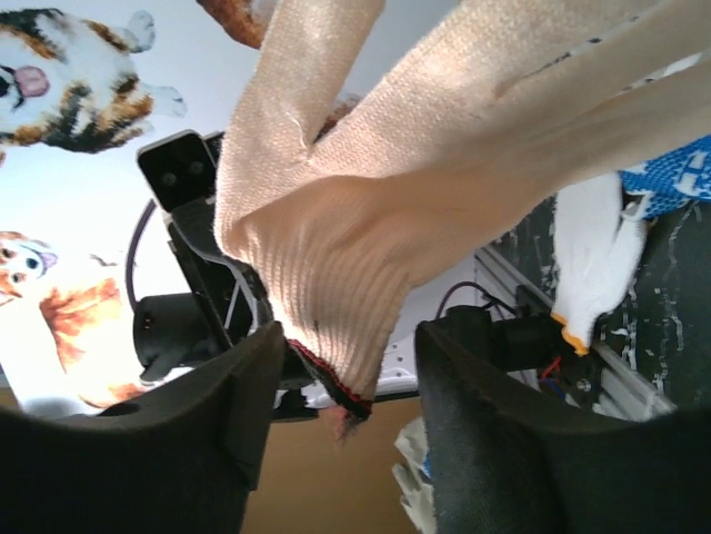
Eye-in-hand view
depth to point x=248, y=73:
689 millimeters
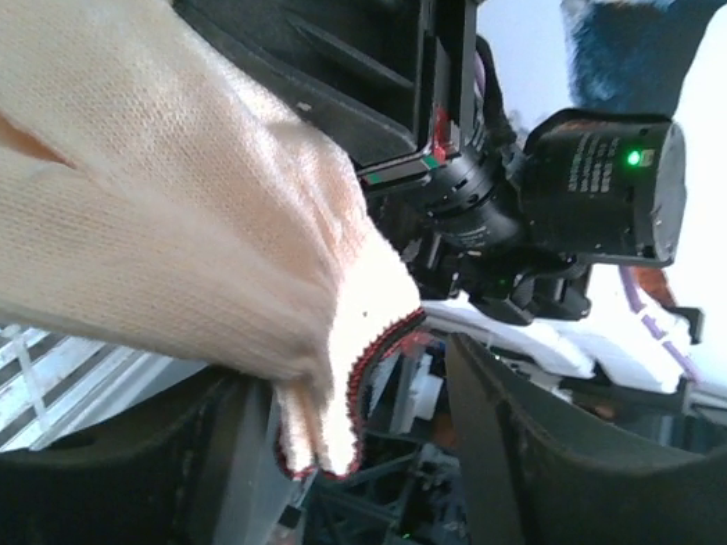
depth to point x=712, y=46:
537 millimeters
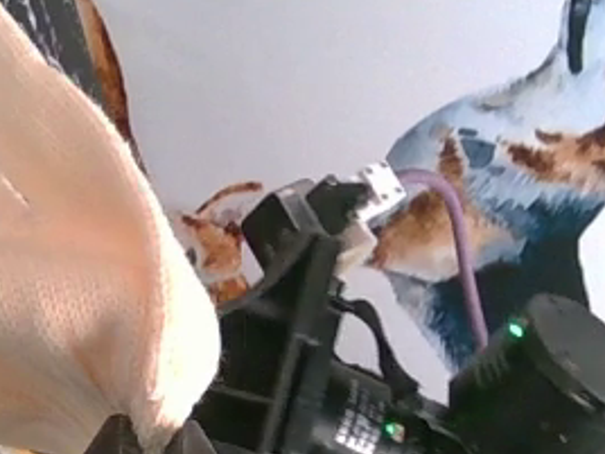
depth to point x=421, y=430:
362 millimeters
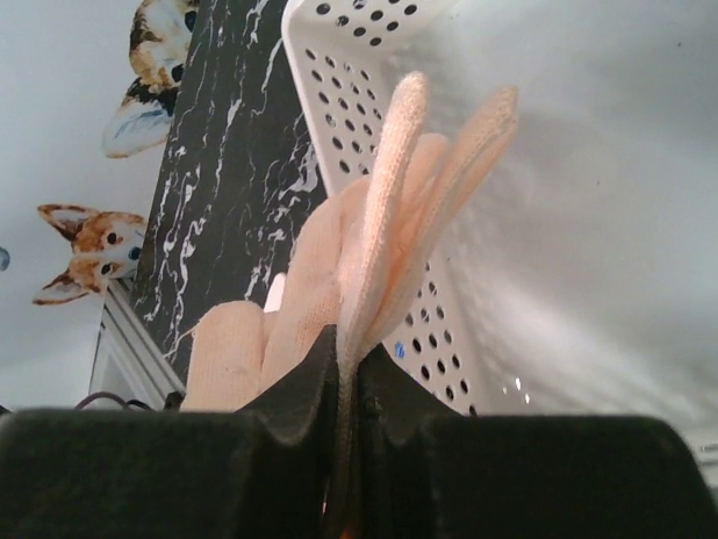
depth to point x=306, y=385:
92 millimeters
